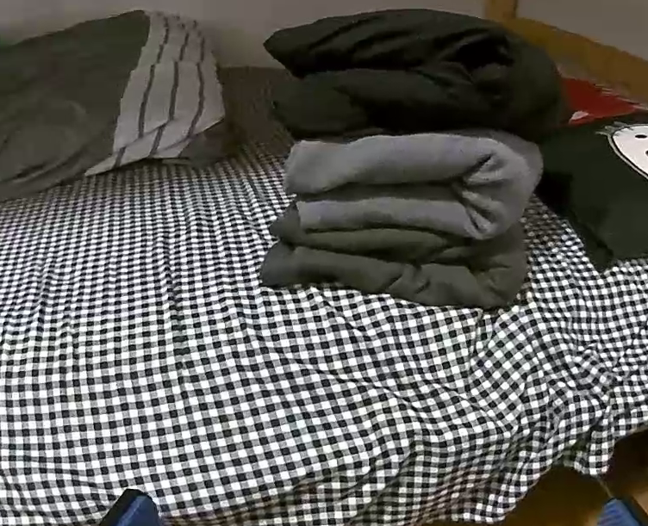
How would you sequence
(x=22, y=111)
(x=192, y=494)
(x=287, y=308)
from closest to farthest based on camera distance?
(x=192, y=494) < (x=287, y=308) < (x=22, y=111)

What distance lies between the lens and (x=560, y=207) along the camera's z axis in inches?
29.00

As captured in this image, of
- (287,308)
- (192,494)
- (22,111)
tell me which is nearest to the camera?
(192,494)

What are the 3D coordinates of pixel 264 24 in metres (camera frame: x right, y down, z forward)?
(-0.199, -0.760, 1.548)

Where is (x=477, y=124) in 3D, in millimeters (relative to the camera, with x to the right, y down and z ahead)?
(138, -133, 467)

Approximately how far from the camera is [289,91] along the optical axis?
1.707 feet

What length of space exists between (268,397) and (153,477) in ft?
0.445

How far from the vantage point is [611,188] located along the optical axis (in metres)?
0.688

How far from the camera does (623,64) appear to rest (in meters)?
1.058

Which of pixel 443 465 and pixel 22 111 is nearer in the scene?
pixel 443 465

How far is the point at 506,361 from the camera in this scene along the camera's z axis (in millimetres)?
529

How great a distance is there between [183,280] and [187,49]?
34.85 inches

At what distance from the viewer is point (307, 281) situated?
1.903ft

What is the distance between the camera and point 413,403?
1.694 ft

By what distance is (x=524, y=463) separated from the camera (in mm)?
540

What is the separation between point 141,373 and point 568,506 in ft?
2.632

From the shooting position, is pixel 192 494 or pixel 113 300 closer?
pixel 192 494

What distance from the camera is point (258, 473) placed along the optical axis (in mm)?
459

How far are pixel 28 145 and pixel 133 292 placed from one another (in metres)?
0.479

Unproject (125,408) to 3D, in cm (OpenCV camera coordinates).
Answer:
(-19.6, 13.4, 47.5)

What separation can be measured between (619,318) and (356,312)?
0.338 metres

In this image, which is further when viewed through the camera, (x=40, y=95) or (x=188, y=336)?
(x=40, y=95)

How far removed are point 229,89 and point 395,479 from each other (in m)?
1.127
